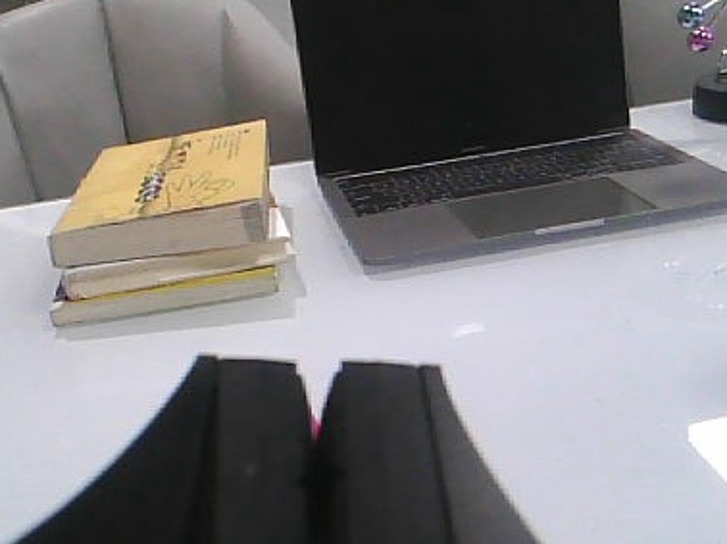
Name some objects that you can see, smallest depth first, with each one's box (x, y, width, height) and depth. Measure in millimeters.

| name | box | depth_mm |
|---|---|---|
| yellow book | [50, 265, 229, 62] | 639 |
| yellow book | [48, 119, 221, 148] | 661 |

